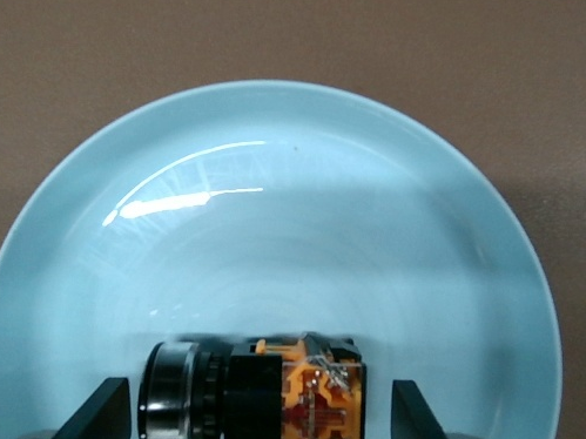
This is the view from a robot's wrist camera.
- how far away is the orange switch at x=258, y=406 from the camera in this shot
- Roughly 13.2 cm from the viewpoint.
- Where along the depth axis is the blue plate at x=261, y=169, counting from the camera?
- It's 15.3 cm away.
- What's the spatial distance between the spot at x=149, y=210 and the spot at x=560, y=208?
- 14.1 cm
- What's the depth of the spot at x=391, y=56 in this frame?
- It's about 15.7 cm away.
